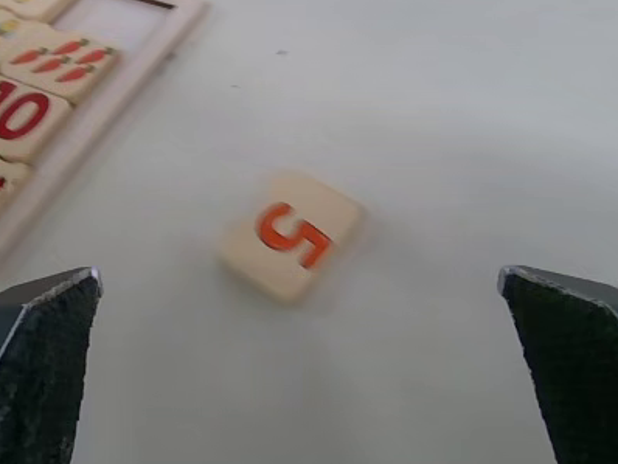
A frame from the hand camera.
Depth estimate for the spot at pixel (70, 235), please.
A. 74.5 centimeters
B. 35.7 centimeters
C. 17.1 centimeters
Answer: C.
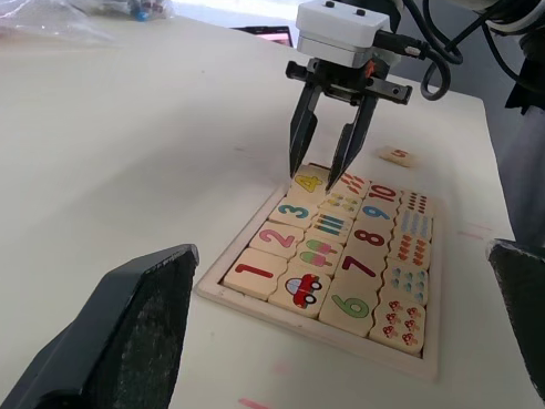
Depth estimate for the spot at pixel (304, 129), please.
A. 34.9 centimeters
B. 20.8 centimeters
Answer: A.
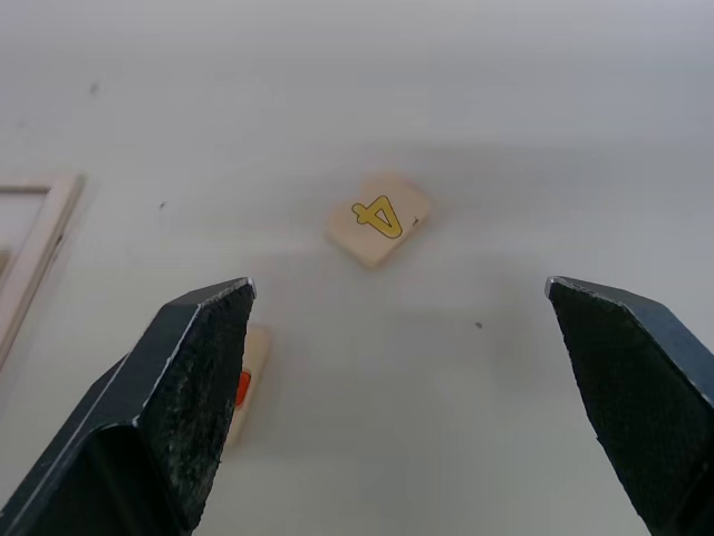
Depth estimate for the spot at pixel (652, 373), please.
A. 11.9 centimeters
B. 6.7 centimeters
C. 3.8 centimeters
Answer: B.
